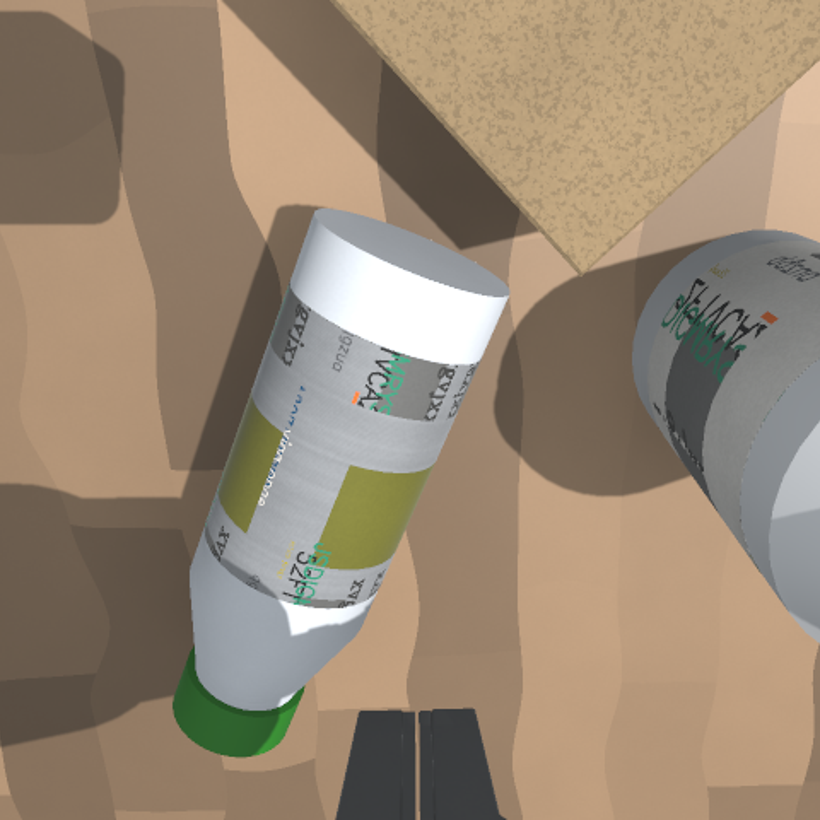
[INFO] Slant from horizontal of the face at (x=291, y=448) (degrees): 27 degrees
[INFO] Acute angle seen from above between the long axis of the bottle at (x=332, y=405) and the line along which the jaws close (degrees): 68 degrees
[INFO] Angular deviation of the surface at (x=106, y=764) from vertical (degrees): 90 degrees
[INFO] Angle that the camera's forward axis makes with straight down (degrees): 22 degrees
